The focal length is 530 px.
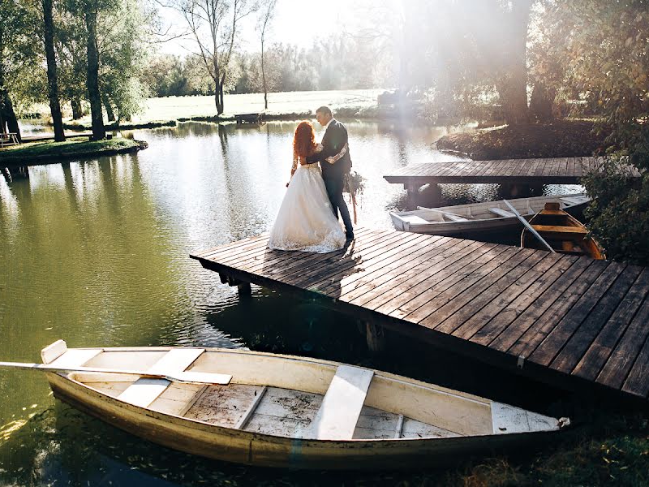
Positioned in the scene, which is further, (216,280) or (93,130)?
(93,130)

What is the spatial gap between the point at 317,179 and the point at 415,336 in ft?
11.7

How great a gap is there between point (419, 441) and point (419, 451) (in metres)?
0.12

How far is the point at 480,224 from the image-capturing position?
439 inches

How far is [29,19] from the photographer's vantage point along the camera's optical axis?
2870cm

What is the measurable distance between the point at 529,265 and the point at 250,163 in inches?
682

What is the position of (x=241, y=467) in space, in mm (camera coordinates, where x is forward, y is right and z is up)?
(5197, -813, -2193)

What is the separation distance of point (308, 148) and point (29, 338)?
5386mm

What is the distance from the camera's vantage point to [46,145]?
2885cm

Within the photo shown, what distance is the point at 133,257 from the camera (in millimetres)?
11925

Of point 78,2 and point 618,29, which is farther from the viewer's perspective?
point 78,2

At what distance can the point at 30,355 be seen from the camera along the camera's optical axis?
789 cm

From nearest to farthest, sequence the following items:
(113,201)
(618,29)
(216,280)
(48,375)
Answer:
(48,375)
(618,29)
(216,280)
(113,201)

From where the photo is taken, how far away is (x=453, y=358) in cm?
717

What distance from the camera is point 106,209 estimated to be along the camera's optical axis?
1684 cm

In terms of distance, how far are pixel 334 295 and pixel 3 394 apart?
14.8 ft

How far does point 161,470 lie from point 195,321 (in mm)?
3495

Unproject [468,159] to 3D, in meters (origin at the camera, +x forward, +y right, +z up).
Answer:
(22.44, 6.07, 3.54)

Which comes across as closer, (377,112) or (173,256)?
(173,256)

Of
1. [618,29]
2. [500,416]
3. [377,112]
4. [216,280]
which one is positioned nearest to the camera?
[500,416]

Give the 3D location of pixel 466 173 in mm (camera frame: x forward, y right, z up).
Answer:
(15090, 4014, 1990)

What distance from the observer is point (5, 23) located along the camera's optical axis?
28059 mm

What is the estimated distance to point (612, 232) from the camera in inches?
324
